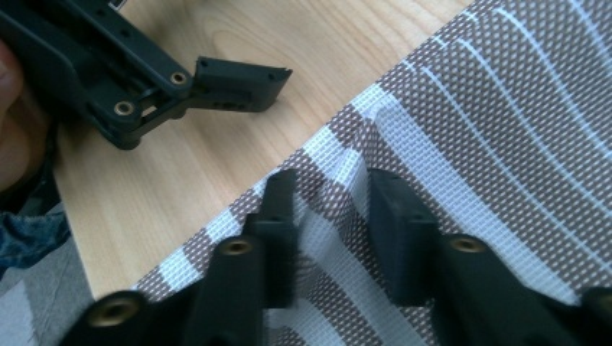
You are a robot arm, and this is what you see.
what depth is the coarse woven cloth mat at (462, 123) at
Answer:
The coarse woven cloth mat at (462, 123) sits about 9.0 cm away.
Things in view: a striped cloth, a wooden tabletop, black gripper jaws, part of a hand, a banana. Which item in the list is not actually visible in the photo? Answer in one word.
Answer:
Banana
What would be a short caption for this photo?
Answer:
Gripper pinching a striped cloth
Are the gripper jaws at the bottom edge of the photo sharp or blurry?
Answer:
Somewhat blurry
